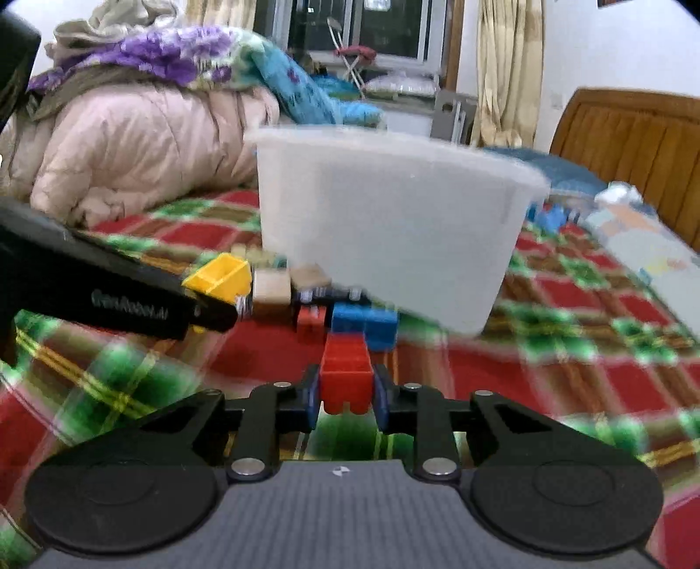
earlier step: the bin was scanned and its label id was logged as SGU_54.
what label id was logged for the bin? SGU_54
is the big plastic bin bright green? no, it's white
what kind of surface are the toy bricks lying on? they're on a plaid cloth with red, green and brown in it.
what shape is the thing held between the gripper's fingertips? it's a small rectangular block.
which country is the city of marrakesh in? morocco
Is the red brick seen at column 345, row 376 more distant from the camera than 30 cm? no
